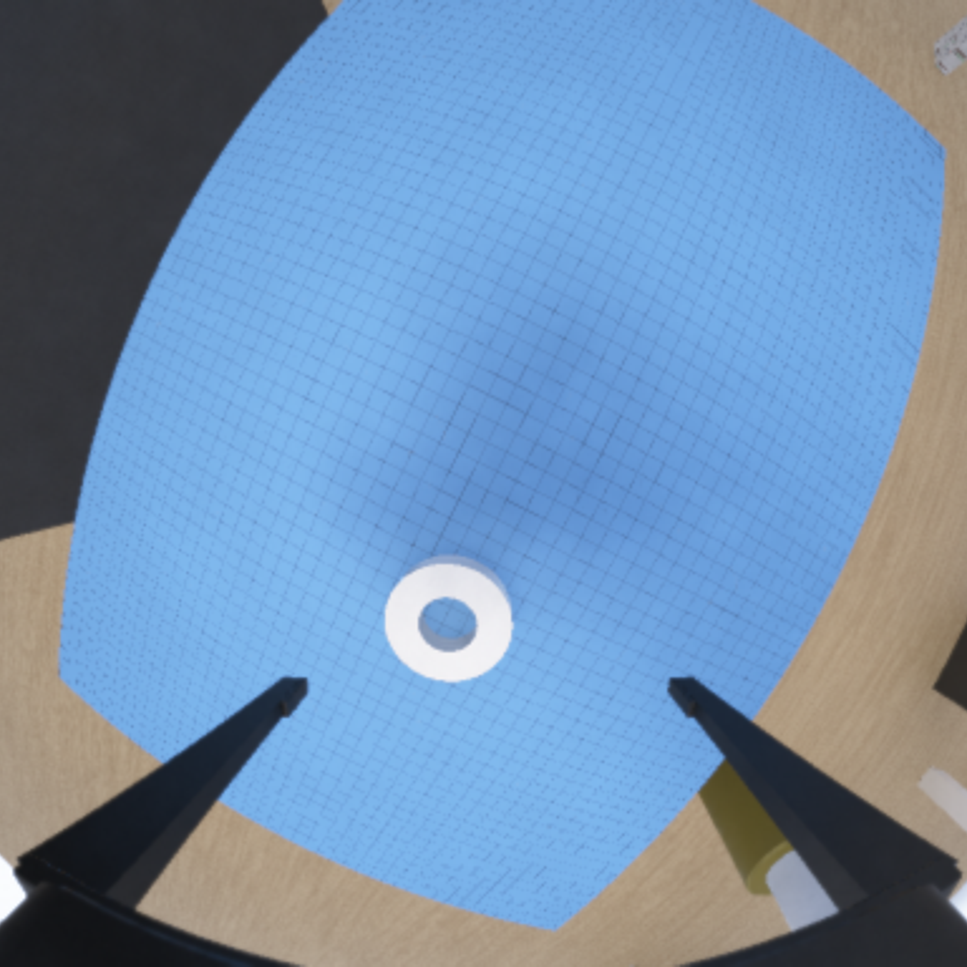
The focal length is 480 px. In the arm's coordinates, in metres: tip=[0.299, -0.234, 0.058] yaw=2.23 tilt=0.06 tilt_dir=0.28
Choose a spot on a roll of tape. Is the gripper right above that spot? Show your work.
Roll of tape: pixel (434, 645)
Going straight down, the gripper lands at: (494, 570)
Offset right in the image ~ -0.031 m
Offset up in the image ~ -0.039 m
Image right, in the arm's axes = (cos(yaw), sin(yaw)) = (cos(2.23), sin(2.23)) = (-0.612, 0.790)
Image up, in the arm's axes = (-sin(yaw), cos(yaw)) = (-0.790, -0.612)
Move = offset right * image right + offset up * image up = -0.031 * (-0.612, 0.790) + (-0.039) * (-0.790, -0.612) = (0.050, -0.001) m
New position = tip + move = (0.299, -0.234) + (0.050, -0.001) = (0.349, -0.235) m
Length of the move = sqrt(0.050**2 + (-0.001)**2) = 0.050 m
Lined up (within 0.02 m)? 0.050 >= 0.02, so no
